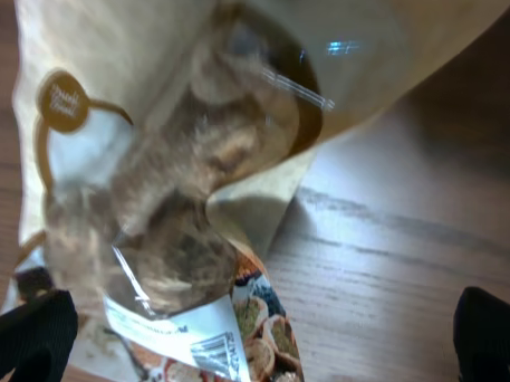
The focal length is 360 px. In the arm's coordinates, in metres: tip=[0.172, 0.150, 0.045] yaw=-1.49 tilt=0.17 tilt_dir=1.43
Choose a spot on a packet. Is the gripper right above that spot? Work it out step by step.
Packet: at (190, 80)
Going straight down, the gripper lands at: (260, 247)
Offset right in the image ~ -0.019 m
Offset up in the image ~ 0.055 m
Image right, in the arm's axes = (cos(yaw), sin(yaw)) = (cos(-1.49), sin(-1.49)) = (0.081, -0.997)
Image up, in the arm's axes = (-sin(yaw), cos(yaw)) = (0.997, 0.081)
Move = offset right * image right + offset up * image up = -0.019 * (0.081, -0.997) + 0.055 * (0.997, 0.081) = (0.053, 0.023) m
Goal = tip + move = (0.172, 0.150) + (0.053, 0.023) = (0.225, 0.173) m
Distance to move = sqrt(0.053**2 + 0.023**2) = 0.058 m
Lined up (within 0.02 m)? 0.058 >= 0.02, so no
